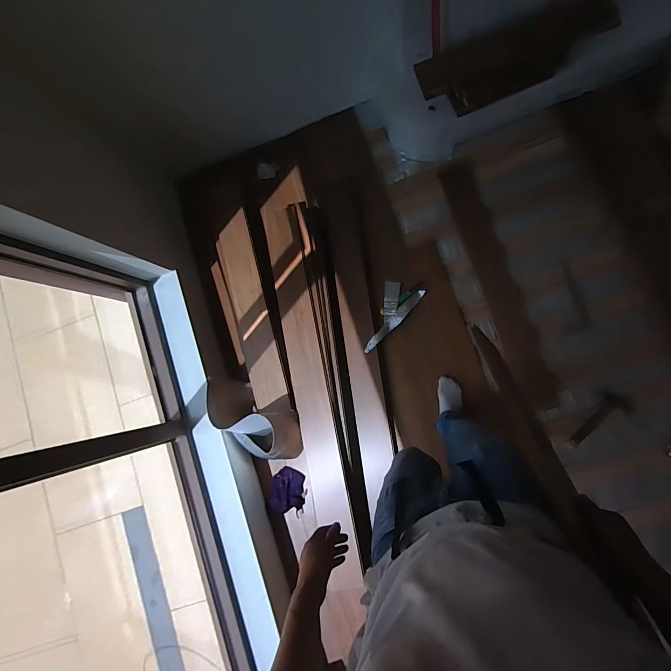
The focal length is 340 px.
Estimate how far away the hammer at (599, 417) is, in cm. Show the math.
Edge pixels: (566, 441), (631, 402)
Real size parallel to the image plane ≈ 29.6 cm
Apparent size = √((631 − 566)² + (441 − 402)²) = 76 px
Distance from the camera = focal length × real size ÷ apparent size = 340 × 29.6 ÷ 76 = 132.4 cm
